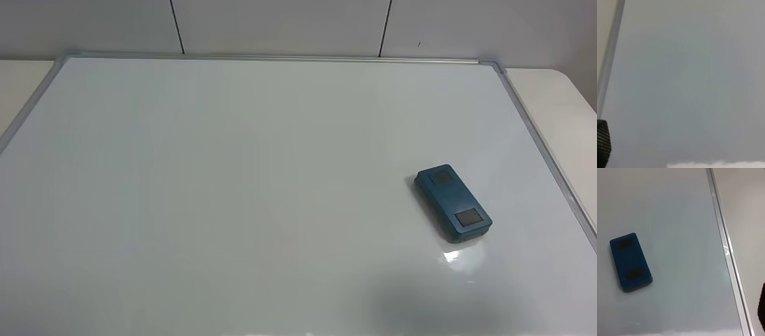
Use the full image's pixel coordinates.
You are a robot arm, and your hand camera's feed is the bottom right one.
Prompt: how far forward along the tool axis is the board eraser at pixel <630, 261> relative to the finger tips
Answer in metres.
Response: 0.256 metres

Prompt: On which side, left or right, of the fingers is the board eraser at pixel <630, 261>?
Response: Left

